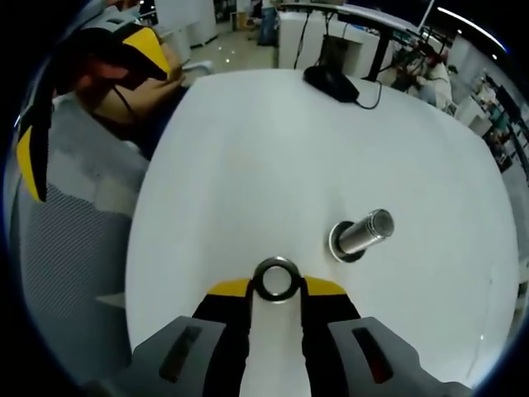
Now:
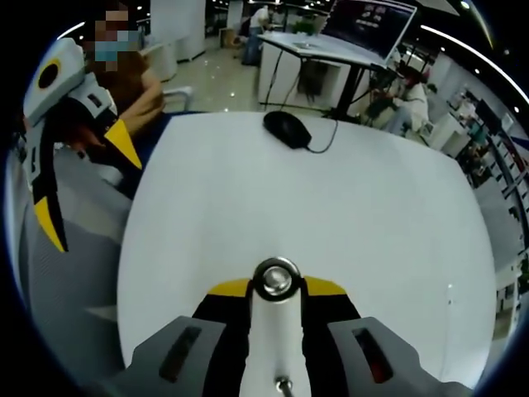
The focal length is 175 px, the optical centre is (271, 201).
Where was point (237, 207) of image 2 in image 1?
[289, 157]
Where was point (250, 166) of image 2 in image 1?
[297, 116]
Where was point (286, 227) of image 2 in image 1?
[351, 181]
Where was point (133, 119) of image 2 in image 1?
[151, 91]
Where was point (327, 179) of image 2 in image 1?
[383, 135]
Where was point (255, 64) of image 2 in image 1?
[272, 43]
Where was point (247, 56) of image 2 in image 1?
[262, 37]
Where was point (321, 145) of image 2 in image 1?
[370, 102]
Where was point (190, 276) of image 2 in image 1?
[228, 249]
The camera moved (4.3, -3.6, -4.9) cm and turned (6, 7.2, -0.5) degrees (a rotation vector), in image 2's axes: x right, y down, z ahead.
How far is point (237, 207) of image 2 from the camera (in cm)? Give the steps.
In image 1: (289, 157)
Lens distortion: small
With the camera's turn undone = (289, 157) rotated by (-6, -7.2, 0.5) degrees = (267, 176)
Disparity in y = 176 − 207 = -31 px
Pixels from centre = 176 − 201 = -25 px
Depth = (focal length × move down − pixels from centre × move ahead) ÷ disparity = (175 × (-3.6) − (-25) × (-4.9)) ÷ (-31) = (-630 − 122.5) ÷ (-31) = -752.5 ÷ (-31) = 24.3 cm
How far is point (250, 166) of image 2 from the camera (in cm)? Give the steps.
In image 1: (297, 116)
Lens distortion: too large to triangulate
Depth by eye ≈ 28.1 cm
